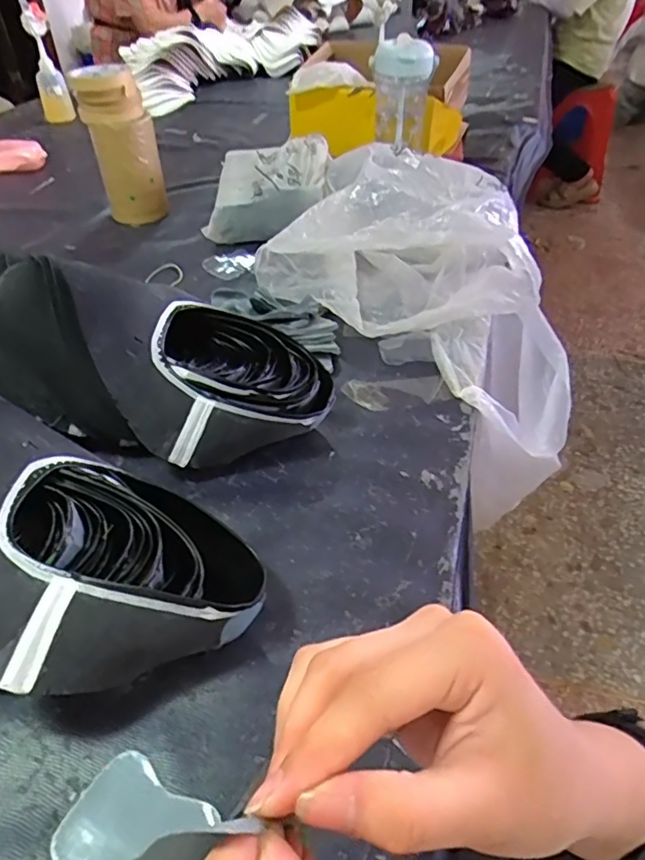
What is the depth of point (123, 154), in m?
0.82
